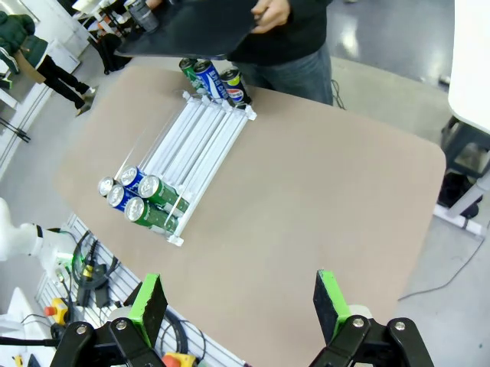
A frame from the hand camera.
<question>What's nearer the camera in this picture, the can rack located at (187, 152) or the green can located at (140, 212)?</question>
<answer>the green can</answer>
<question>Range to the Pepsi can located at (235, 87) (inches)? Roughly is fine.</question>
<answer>about 25 in</answer>
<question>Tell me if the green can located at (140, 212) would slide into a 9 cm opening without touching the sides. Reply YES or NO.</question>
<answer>YES</answer>
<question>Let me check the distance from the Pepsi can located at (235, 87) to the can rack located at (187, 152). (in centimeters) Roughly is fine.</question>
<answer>about 21 cm</answer>
